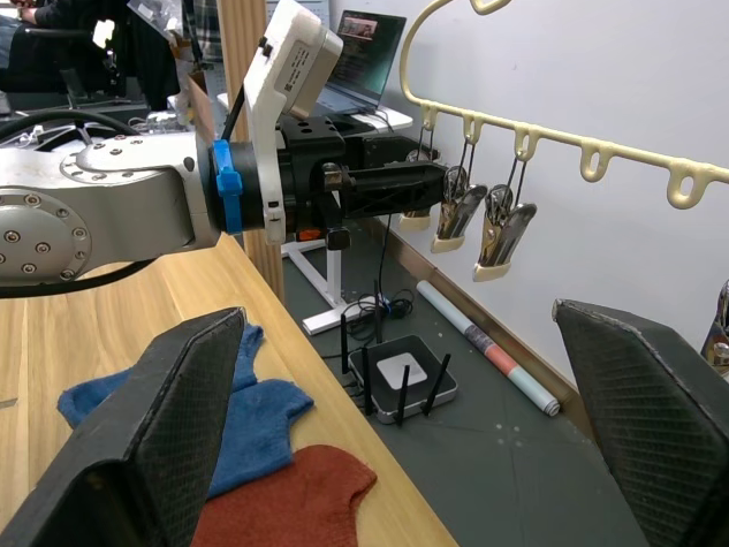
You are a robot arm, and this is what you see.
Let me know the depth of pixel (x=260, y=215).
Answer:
approx. 24.2 centimeters
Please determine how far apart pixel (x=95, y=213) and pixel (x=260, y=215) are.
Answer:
approx. 7.8 centimeters
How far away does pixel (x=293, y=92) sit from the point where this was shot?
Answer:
approx. 21.8 centimeters
